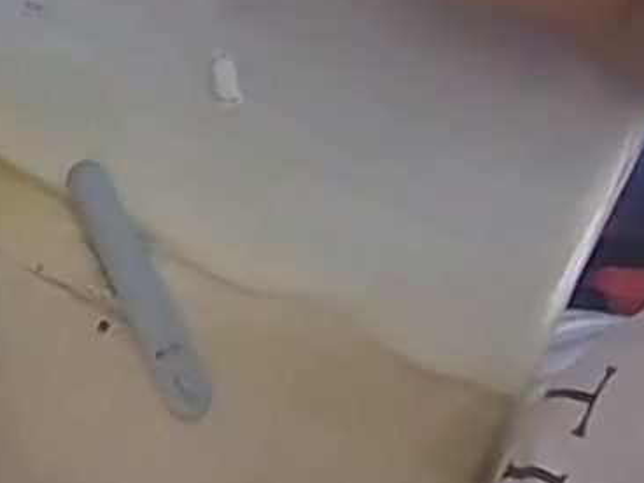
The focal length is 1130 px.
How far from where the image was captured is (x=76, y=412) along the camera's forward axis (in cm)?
37.8

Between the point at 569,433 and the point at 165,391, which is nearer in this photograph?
the point at 569,433

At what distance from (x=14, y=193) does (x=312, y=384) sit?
0.403 ft

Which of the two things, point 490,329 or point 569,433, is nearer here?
point 569,433

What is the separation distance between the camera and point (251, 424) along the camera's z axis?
1.273 feet

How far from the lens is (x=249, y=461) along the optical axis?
386 millimetres

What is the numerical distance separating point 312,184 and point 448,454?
0.103 m

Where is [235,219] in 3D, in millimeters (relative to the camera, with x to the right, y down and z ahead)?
(-31, -8, 402)

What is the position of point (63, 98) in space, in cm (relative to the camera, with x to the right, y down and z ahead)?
(-9.4, -5.2, 40.1)

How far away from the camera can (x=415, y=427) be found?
1.315 feet

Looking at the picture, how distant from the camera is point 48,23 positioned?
0.409 meters

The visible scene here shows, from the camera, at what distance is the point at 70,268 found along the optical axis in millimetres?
388

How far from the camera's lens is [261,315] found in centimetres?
39.6

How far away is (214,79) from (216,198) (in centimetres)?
4.7

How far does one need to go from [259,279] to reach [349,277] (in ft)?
0.102

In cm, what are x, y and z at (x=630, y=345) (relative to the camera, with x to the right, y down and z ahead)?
(8.1, 2.7, 33.0)

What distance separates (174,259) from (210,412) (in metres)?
0.054

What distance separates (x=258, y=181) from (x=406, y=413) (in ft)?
0.311

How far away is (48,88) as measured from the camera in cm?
40.1

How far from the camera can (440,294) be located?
413 mm
